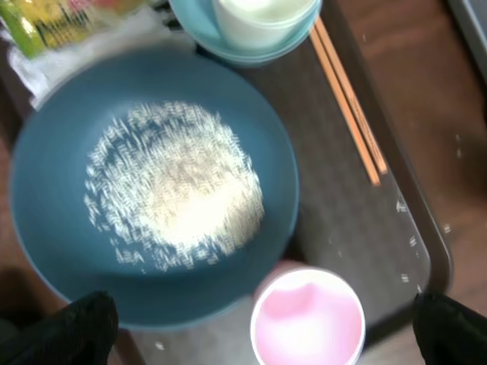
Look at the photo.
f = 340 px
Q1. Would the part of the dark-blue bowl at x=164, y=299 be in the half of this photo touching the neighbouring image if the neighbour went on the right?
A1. no

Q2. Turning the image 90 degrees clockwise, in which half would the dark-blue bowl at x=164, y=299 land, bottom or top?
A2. top

